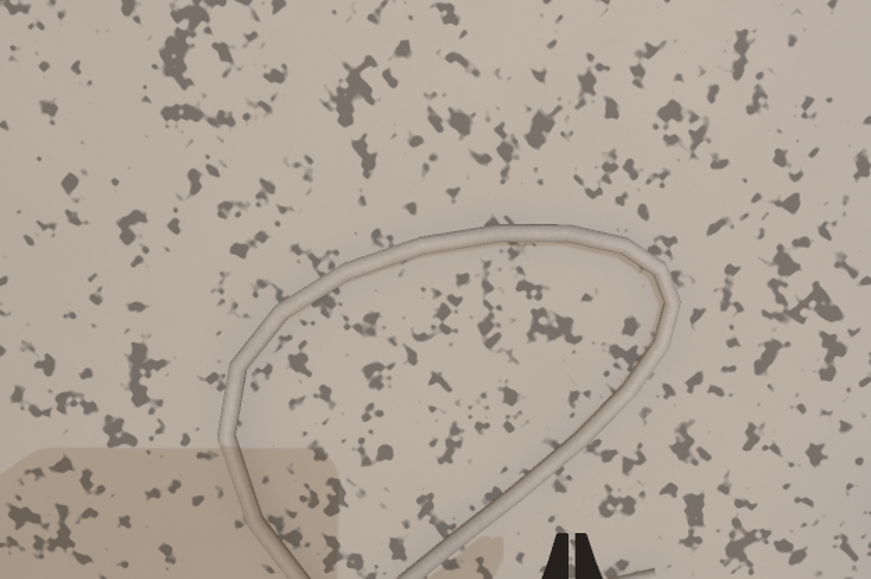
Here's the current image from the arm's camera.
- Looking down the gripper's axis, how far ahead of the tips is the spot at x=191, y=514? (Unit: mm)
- Around 45 millimeters
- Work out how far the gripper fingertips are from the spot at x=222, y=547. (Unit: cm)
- Around 9.6 centimeters
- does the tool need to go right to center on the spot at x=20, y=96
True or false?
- False
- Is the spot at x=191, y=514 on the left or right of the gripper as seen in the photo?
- Left
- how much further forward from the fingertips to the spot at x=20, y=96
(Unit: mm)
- Around 44 millimeters
